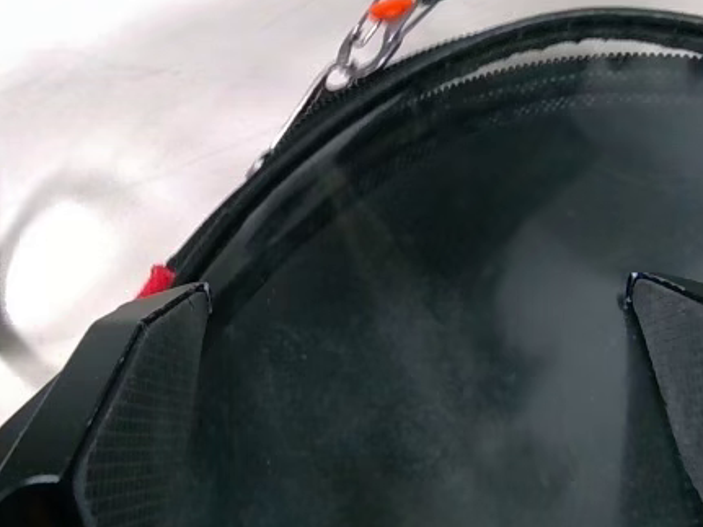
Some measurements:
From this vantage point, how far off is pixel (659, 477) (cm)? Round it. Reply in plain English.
The depth is 9 centimeters.

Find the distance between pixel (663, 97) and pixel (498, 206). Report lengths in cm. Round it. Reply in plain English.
Roughly 4 centimeters.

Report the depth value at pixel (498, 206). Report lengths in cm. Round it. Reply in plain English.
Roughly 11 centimeters from the viewpoint.

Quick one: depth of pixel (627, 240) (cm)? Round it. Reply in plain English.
That's 11 centimeters.

